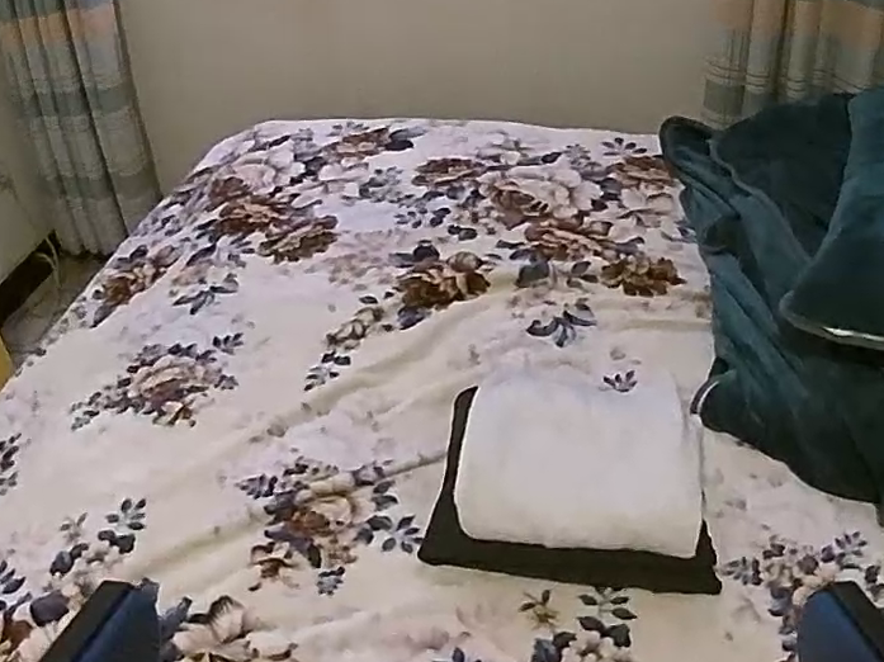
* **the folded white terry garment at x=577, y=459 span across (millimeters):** 249
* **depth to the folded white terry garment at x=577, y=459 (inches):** 31.2
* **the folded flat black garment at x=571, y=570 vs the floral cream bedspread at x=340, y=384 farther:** floral cream bedspread
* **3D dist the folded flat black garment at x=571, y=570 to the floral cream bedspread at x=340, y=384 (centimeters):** 39.2
